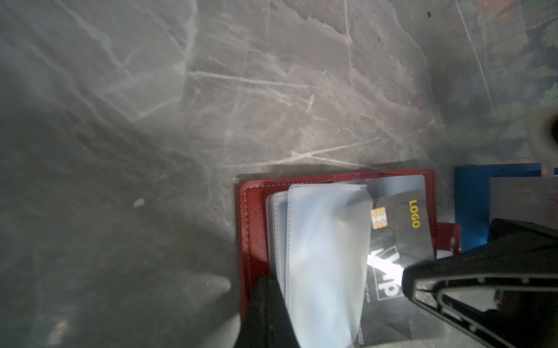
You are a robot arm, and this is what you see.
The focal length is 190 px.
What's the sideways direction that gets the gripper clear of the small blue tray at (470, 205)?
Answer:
left
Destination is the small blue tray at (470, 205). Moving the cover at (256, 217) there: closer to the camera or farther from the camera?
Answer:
farther
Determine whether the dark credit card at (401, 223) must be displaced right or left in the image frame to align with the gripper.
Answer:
left
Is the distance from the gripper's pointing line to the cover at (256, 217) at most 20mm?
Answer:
No.
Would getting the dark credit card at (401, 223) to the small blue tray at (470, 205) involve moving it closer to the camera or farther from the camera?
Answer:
farther
